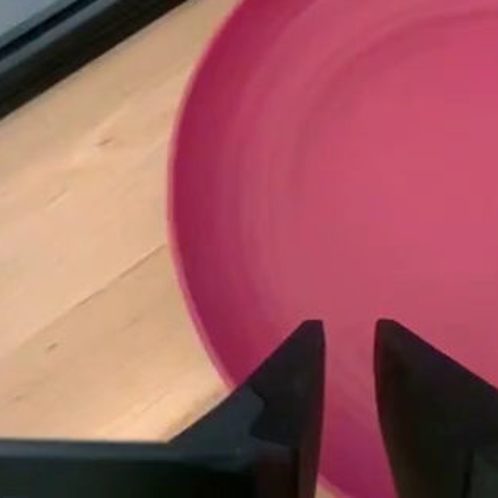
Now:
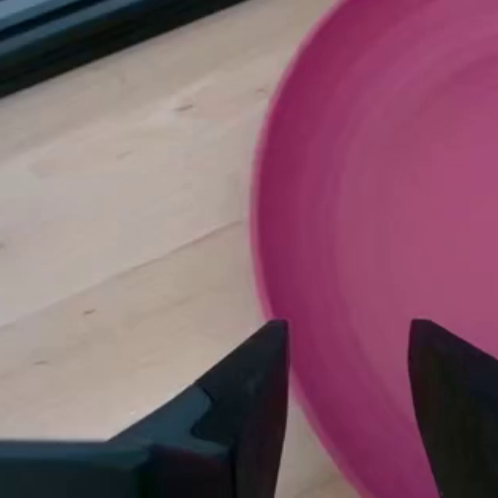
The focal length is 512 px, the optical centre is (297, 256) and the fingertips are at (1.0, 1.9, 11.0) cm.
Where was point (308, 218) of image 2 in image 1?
[231, 230]
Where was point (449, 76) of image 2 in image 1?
[347, 69]
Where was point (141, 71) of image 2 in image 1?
[60, 112]
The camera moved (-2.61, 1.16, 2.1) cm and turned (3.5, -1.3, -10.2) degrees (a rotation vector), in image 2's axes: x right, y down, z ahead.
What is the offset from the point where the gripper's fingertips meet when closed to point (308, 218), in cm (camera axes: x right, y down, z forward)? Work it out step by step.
In image 1: (231, 230)
Lens distortion: small
With the camera's turn undone = (231, 230) rotated by (-3.5, 1.3, 10.2) degrees = (246, 251)
Disparity in x = 246 − 308 = -62 px
Pixels from centre = 246 − 297 = -51 px
Depth = (focal length × move right − pixels from centre × move ahead) ÷ disparity = (512 × (-2.61) − (-51) × 2.1) ÷ (-62) = (-1336.32 − (-107.1)) ÷ (-62) = -1229.22 ÷ (-62) = 19.8 cm
Right of the camera = (x − centre x) × depth ÷ focal length = (308 − 297) × 19.8 ÷ 512 = 0.4 cm
Down from the camera = (y − centre y) × depth ÷ focal length = (218 − 256) × 19.8 ÷ 512 = -1.5 cm
From the fingertips = (right, down, depth) − fingertips = (0.4, -1.5, 19.8) − (1.0, 1.9, 11.0) = (-0.6, -3.4, 8.8) cm
Is that point where the fingertips would close? no
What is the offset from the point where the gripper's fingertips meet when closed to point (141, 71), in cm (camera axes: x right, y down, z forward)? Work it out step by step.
In image 1: (60, 112)
Lens distortion: small
With the camera's turn undone = (60, 112) rotated by (-3.5, 1.3, 10.2) degrees = (103, 109)
Disparity in x = 103 − 141 = -38 px
Pixels from centre = 103 − 297 = -194 px
Depth = (focal length × move right − pixels from centre × move ahead) ÷ disparity = (512 × (-2.61) − (-194) × 2.1) ÷ (-38) = (-1336.32 − (-407.4)) ÷ (-38) = -928.92 ÷ (-38) = 24.4 cm
Right of the camera ≈ -7.5 cm
Down from the camera ≈ -8.9 cm
From the fingertips = (right, down, depth) − fingertips = (-7.5, -8.9, 24.4) − (1.0, 1.9, 11.0) = (-8.5, -10.8, 13.4) cm
Is that point where the fingertips would close? no
